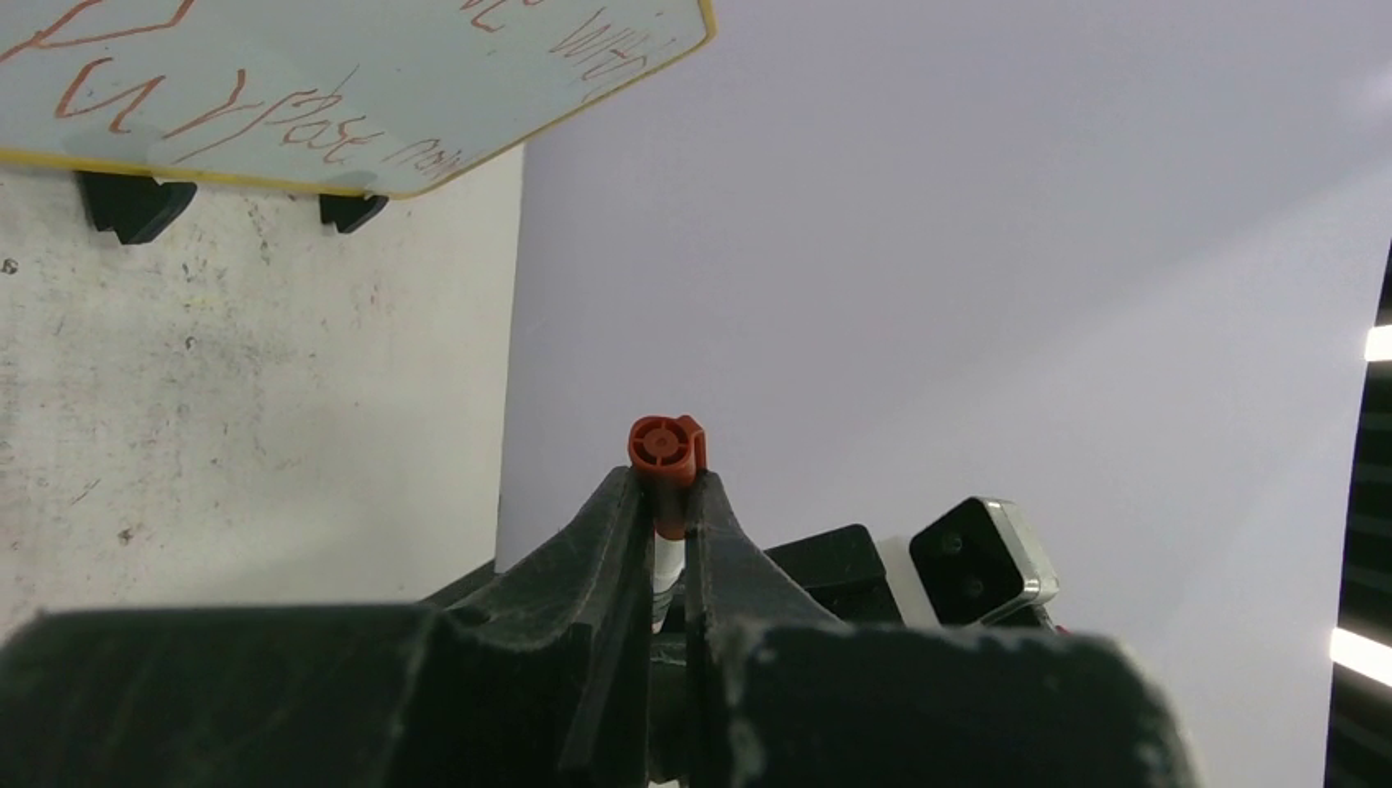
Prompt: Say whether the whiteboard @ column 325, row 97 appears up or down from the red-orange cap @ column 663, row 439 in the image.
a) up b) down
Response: a

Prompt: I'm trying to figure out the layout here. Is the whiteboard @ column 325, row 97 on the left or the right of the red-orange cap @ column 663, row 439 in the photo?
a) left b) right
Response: a

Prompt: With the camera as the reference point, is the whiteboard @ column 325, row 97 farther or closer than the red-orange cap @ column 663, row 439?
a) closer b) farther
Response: b

